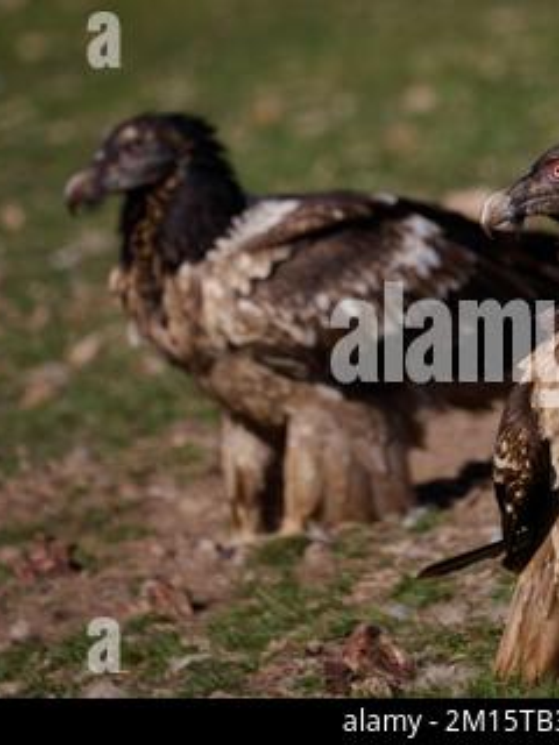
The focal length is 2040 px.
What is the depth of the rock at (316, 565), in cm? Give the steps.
Endpoints: (316, 541), (316, 584)
Real size ≈ 22.0 cm
Apparent size = 584 - 541 = 43 px
Depth = focal length * real size / apparent size = 2040 * 22.0 / 43 = 1043.7 cm
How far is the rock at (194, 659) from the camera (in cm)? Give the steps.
Endpoints: (169, 670), (212, 653)
Real size ≈ 20.8 cm
Apparent size = sqrt((212 - 169)^2 + (670 - 653)^2) = 46 px
Depth = focal length * real size / apparent size = 2040 * 20.8 / 46 = 922.4 cm
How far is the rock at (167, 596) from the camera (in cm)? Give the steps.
Endpoints: (140, 592), (194, 609)
Real size ≈ 27.6 cm
Apparent size = sqrt((194 - 140)^2 + (609 - 592)^2) = 57 px
Depth = focal length * real size / apparent size = 2040 * 27.6 / 57 = 987.8 cm
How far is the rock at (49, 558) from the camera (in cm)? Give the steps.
Endpoints: (16, 570), (80, 561)
Real size ≈ 34.7 cm
Apparent size = sqrt((80 - 16)^2 + (570 - 561)^2) = 65 px
Depth = focal length * real size / apparent size = 2040 * 34.7 / 65 = 1089.0 cm
